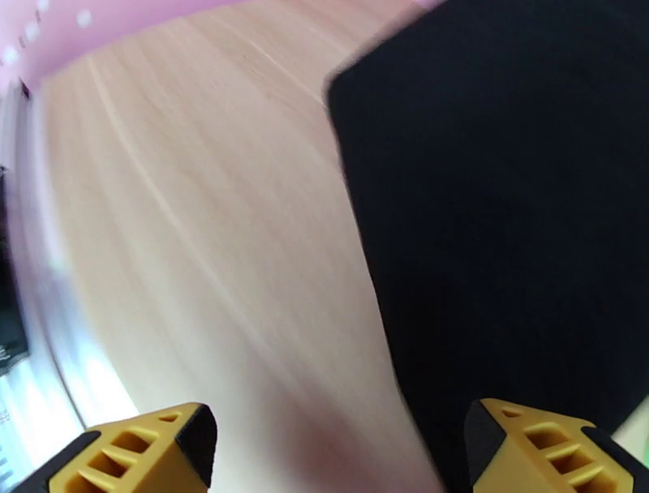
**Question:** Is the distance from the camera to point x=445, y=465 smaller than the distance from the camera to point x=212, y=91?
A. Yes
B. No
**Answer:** A

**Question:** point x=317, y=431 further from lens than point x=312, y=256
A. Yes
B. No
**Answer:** B

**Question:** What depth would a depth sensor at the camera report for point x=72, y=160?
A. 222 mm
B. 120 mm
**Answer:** A

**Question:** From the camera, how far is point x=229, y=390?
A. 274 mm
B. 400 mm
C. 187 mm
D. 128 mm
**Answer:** C

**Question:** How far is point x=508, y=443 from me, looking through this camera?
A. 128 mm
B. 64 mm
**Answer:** B

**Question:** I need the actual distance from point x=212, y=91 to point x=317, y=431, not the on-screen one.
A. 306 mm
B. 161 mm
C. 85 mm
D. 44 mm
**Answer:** A

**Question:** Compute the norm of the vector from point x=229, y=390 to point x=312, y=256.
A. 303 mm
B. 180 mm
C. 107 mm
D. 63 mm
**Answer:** C

